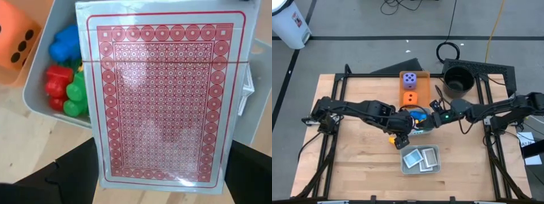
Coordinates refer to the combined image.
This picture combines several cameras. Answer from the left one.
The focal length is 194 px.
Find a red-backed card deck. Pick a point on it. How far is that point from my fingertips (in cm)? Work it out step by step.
Where the fingertips would meet: pixel (159, 144), depth ~ 11.0 cm
Red-backed card deck: pixel (165, 98), depth ~ 8.3 cm
Forward = object depth - fingertip depth = 8.3 - 11.0 = -2.7 cm
Right of the fingertips ~ 0.0 cm
Down from the fingertips ~ -2.4 cm
Total distance = sqrt(forward**2 + right**2 + down**2) = sqrt((-2.7)**2 + 0.0**2 + (-2.4)**2) = 3.6 cm
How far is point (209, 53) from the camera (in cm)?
7.4
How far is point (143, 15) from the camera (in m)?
0.072
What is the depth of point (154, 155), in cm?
9.4
